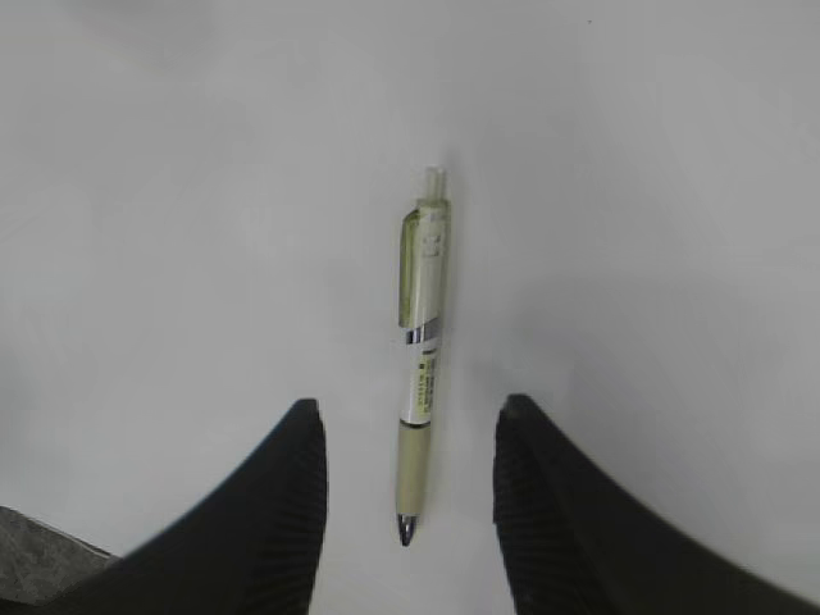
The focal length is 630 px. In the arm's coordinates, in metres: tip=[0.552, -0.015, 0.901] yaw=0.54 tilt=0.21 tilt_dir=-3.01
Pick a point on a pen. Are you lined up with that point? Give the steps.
Pen: at (426, 229)
Where the gripper would land: (461, 252)
Gap right in the image: about -0.011 m
Gap up in the image: about 0.010 m
Image right, in the arm's axes = (cos(yaw), sin(yaw)) = (cos(0.54), sin(0.54)) = (0.858, 0.514)
Image up, in the arm's axes = (-sin(yaw), cos(yaw)) = (-0.514, 0.858)
Move = gap right * image right + gap up * image up = -0.011 * (0.858, 0.514) + 0.010 * (-0.514, 0.858) = (-0.015, 0.003) m
Target = tip + move = (0.552, -0.015) + (-0.015, 0.003) = (0.537, -0.012) m
Distance to move = sqrt((-0.015)^2 + 0.003^2) = 0.015 m
Lined up (within 0.02 m)? 0.015 < 0.02, so yes
